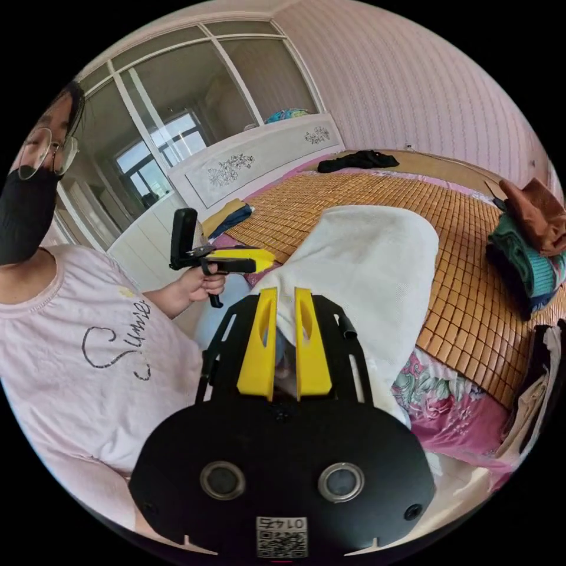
What's the z-distance of point (315, 145) from the camera? Report lengths in cm. Reply in plain English.
It's 140.8 centimetres away.
farther from camera: point (312, 157) than point (201, 187)? Reply YES or NO.
YES
How far into the scene is point (155, 201), counting from the camera? Report lengths in cm. Reply in plain English.
It's 102.4 centimetres away.
